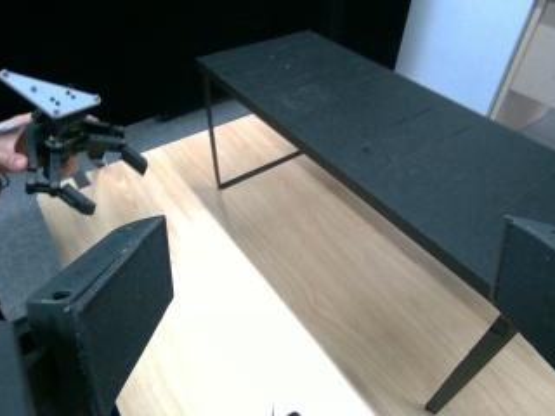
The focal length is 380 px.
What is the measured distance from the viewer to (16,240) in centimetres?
151.7

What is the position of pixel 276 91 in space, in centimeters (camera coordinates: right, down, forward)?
(0.0, -15.4, 49.6)

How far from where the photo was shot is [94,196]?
27.44 inches

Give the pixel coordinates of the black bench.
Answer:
(470, 368)

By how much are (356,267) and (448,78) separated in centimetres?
179.0

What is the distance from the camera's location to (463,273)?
0.295m

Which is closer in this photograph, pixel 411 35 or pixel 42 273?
pixel 42 273

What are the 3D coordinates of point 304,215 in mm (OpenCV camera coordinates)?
(48, 14, 662)

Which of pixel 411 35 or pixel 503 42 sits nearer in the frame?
pixel 503 42

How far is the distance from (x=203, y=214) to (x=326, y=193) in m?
0.228

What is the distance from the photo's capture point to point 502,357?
465 mm

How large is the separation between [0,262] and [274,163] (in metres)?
1.244

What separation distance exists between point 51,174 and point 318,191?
428 mm

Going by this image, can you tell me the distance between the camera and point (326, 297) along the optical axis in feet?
1.771

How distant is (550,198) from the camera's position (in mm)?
348

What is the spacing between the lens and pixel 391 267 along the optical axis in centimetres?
57.7

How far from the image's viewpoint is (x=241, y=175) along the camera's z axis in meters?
0.744
